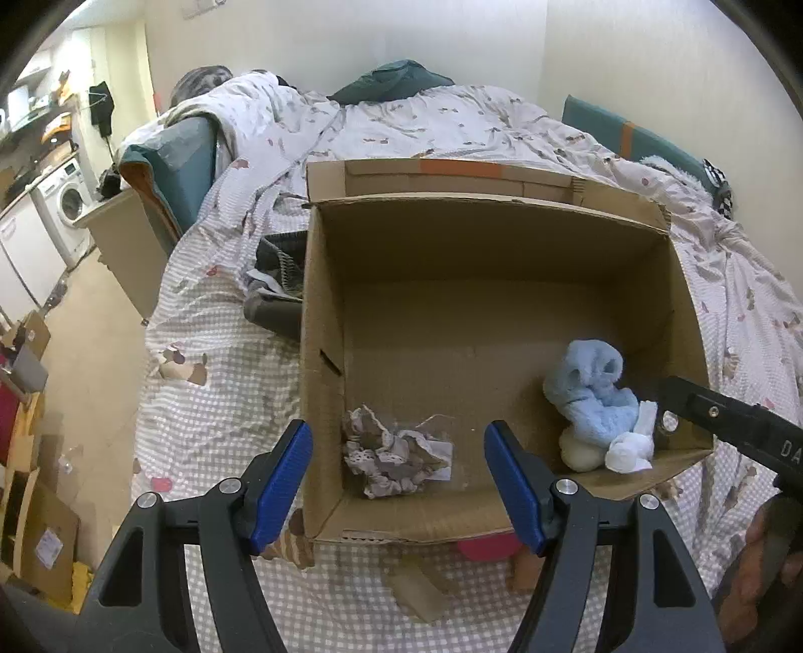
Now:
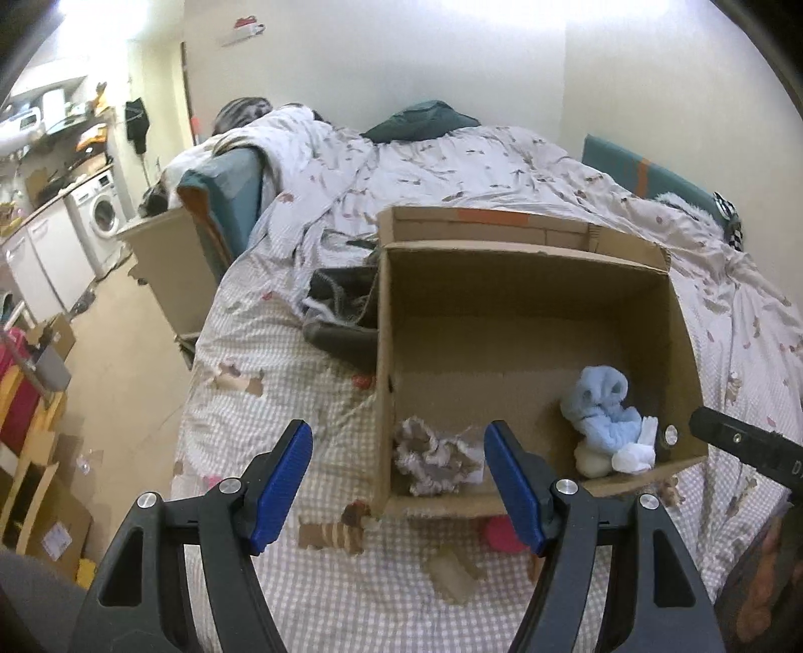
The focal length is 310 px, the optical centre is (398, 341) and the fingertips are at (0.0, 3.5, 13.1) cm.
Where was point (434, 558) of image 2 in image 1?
[397, 570]
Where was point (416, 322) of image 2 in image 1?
[367, 289]
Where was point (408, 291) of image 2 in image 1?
[352, 252]
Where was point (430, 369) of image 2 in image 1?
[386, 346]
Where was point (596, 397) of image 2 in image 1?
[586, 377]
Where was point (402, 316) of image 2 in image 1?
[348, 283]
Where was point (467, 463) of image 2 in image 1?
[430, 460]
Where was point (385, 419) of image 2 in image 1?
[314, 407]
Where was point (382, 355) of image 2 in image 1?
[308, 329]
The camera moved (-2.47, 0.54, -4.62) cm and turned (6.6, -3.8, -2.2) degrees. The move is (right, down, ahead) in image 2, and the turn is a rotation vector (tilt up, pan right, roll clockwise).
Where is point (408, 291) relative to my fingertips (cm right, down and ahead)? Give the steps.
In image 1: (352, 252)
Lens distortion: small
Corrected for the turn = (352, 252) rotated by (-6.6, 3.8, 2.2) degrees = (376, 289)
Shift in x = 376 - 408 = -32 px
Pixels from centre = 376 - 398 = -22 px
Depth = (focal length * move right - pixels from centre * move ahead) / shift = (310 * (-2.47) - (-22) * (-4.62)) / (-32) = (-765.7 - 101.64) / (-32) = -867.34 / (-32) = 27.1 cm
Right of the camera = (x - centre x) * depth / focal length = (408 - 398) * 27.1 / 310 = 0.9 cm
Down from the camera = (y - centre y) * depth / focal length = (291 - 341) * 27.1 / 310 = -4.4 cm
Offset = (right, down, depth) - fingertips = (0.9, -4.4, 27.1) - (0.0, 3.5, 13.1) = (0.9, -7.9, 14.0) cm
Would the fingertips close on that exact spot? no
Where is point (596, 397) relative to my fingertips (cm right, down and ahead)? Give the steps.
In image 1: (586, 377)
Lens distortion: too large to triangulate
Estimated depth: about 23.0 cm
Right of the camera: about 17.6 cm
Down from the camera: about 4.9 cm
Offset = (right, down, depth) - fingertips = (17.6, 4.9, 23.0) - (0.0, 3.5, 13.1) = (17.6, 1.4, 9.9) cm
Would the fingertips close on that exact spot? no
